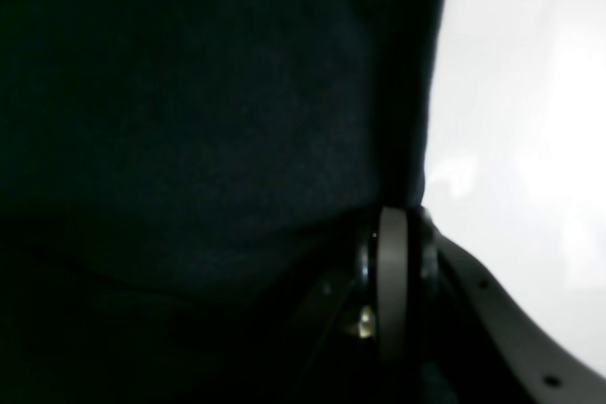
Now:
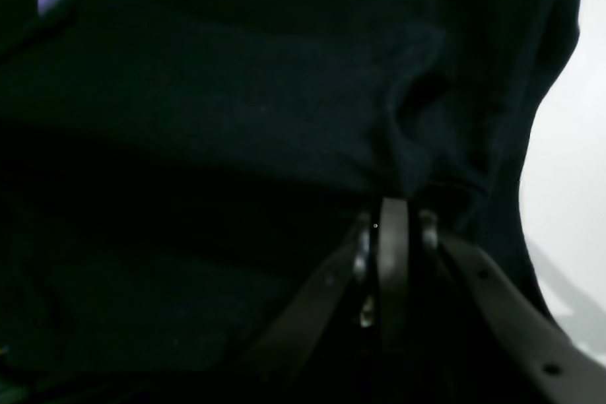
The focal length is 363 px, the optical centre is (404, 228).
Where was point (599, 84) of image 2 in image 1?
out of view
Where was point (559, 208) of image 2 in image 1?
out of view
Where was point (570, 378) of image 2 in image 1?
on the gripper
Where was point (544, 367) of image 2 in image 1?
on the gripper
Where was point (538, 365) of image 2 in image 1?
on the gripper
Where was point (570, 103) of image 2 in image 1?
out of view
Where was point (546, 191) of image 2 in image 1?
out of view
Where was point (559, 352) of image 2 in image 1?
on the gripper
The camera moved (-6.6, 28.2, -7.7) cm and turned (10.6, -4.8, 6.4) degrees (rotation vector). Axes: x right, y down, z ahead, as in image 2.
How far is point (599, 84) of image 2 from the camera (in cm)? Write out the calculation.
In image 1: out of view, so can't triangulate
Estimated depth: about 16.7 cm
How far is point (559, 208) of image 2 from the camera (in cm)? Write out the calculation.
In image 1: out of view, so can't triangulate
Estimated depth: about 16.1 cm
